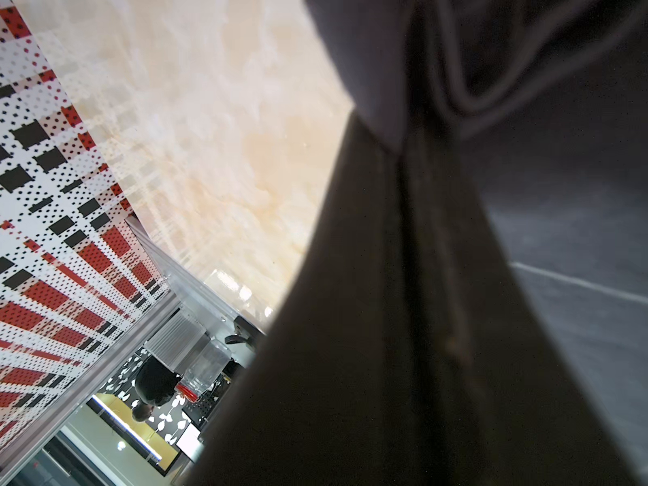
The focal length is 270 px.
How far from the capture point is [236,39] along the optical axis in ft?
0.394

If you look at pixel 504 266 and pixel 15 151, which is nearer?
pixel 504 266

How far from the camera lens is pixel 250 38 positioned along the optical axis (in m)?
0.116

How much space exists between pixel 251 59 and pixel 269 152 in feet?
0.141

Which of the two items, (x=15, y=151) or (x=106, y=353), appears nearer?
(x=15, y=151)

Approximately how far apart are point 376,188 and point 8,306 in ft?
1.919

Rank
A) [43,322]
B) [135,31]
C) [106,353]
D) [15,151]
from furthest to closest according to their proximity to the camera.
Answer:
[106,353] > [43,322] > [15,151] > [135,31]

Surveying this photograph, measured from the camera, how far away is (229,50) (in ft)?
0.414

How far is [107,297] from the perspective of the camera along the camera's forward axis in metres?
0.525

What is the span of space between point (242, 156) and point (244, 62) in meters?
0.052

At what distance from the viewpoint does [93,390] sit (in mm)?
607

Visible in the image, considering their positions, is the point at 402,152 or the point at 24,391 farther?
the point at 24,391

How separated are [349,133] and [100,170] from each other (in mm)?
439

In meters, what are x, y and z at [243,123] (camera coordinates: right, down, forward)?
(-0.045, -0.062, 0.149)

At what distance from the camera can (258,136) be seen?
149mm

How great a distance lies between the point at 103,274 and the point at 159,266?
0.125m

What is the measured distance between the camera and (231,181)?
191mm

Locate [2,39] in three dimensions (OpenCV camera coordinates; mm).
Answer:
(-297, -176, 238)

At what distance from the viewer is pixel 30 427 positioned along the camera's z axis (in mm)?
565

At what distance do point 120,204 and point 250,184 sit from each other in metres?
0.372

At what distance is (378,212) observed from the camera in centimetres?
6.6

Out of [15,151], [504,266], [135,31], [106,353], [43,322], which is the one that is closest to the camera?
[504,266]

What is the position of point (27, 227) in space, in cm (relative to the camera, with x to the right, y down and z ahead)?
(-39.1, -2.0, 34.7)
